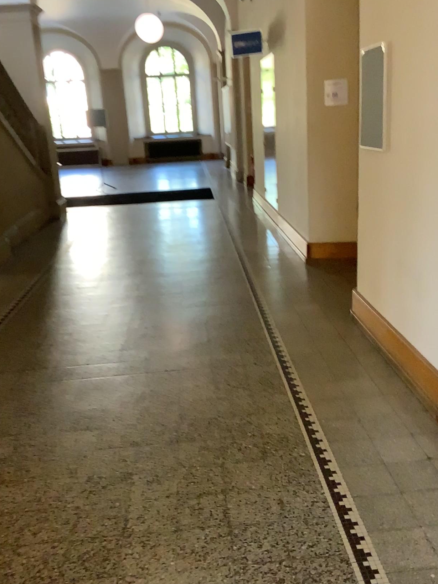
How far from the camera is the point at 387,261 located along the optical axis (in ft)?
11.4

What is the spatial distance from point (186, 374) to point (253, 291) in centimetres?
160

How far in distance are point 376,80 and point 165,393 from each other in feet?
7.25

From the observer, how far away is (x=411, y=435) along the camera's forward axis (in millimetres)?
2683

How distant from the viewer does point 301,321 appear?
420 cm

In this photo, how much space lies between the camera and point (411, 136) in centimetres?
291

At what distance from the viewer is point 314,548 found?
2.05m

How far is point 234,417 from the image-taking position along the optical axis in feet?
9.74

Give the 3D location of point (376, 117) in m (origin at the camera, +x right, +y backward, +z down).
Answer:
(0.94, -3.34, -1.04)

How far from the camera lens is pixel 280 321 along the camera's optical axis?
423cm

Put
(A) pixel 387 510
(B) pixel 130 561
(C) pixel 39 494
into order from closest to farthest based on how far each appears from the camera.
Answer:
(B) pixel 130 561, (A) pixel 387 510, (C) pixel 39 494

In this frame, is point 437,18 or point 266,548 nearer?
point 266,548

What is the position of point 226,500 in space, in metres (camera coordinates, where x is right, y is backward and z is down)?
(0.03, -2.33, 0.84)

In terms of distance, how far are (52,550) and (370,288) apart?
8.07ft

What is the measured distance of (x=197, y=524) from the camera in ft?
7.25

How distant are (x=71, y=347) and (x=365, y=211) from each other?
86.4 inches

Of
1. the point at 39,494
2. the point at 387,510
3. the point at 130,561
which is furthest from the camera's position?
the point at 39,494

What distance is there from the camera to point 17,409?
3181 millimetres

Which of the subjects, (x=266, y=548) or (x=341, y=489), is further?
(x=341, y=489)

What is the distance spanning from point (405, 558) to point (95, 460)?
1.40 meters

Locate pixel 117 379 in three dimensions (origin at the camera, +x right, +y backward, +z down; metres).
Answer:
(-0.62, -3.47, 0.53)

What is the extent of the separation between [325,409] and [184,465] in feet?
2.73
